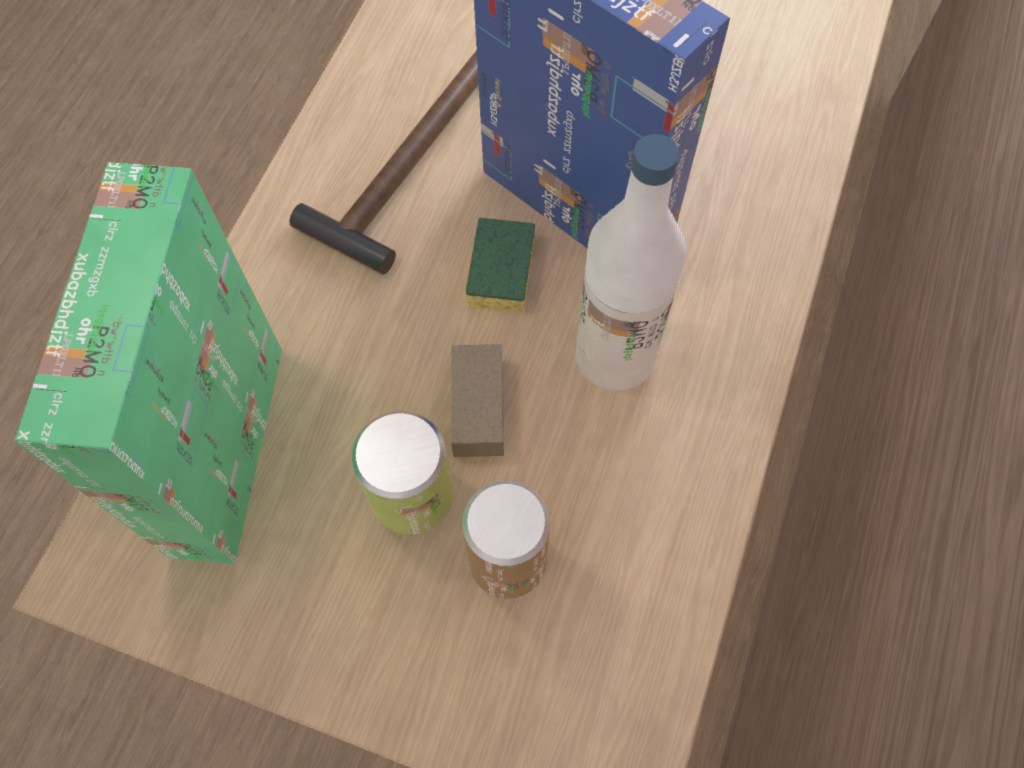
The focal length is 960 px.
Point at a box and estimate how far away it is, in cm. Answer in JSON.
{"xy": [477, 401], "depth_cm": 85.2}
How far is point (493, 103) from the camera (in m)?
0.89
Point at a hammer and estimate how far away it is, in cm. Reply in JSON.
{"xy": [386, 182], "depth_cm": 96.6}
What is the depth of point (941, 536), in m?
0.85
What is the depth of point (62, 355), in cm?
59.9
